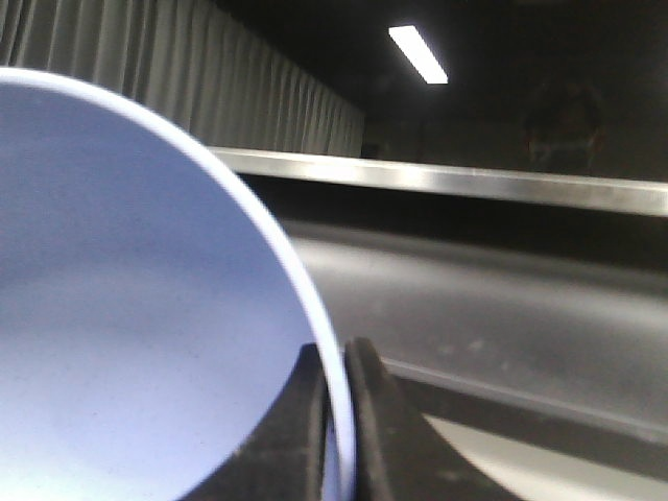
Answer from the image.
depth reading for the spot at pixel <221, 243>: 13.5 centimetres
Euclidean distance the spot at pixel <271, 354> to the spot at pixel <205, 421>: 3.0 centimetres
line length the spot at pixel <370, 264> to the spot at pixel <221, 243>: 24.4 centimetres
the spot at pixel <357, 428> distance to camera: 8.3 centimetres
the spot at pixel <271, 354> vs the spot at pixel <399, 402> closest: The spot at pixel <399, 402>
